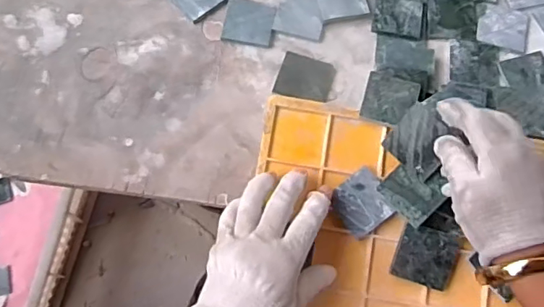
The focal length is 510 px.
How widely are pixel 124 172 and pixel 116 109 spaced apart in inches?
2.51

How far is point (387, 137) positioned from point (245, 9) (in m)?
0.202

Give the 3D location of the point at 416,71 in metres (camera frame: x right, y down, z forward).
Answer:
(0.137, -0.078, 0.482)

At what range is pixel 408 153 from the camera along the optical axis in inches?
16.96

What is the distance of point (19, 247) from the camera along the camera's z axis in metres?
0.914

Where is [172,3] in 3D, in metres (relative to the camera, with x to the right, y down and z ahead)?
(-0.103, -0.155, 0.525)

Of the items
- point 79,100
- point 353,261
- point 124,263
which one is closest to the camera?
point 353,261

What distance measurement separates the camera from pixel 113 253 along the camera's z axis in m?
0.944

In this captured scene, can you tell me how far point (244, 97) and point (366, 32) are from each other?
141 millimetres

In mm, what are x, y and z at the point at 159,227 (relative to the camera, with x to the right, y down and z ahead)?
(-210, 139, 949)

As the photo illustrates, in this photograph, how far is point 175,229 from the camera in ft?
3.095

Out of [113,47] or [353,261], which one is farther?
[113,47]

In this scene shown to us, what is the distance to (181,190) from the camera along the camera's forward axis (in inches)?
18.49

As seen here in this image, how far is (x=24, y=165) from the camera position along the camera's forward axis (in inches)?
18.56

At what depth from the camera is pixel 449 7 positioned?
20.51 inches

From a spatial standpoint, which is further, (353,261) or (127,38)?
(127,38)

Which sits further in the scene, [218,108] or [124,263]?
[124,263]

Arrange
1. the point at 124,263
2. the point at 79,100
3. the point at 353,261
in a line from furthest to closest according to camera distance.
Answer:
the point at 124,263, the point at 79,100, the point at 353,261

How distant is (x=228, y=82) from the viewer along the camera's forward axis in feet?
1.641

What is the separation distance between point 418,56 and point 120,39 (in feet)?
0.974

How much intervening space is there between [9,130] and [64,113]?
0.053 metres

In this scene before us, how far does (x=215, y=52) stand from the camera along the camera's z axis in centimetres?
50.9

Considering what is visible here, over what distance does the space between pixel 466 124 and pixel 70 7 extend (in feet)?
1.308
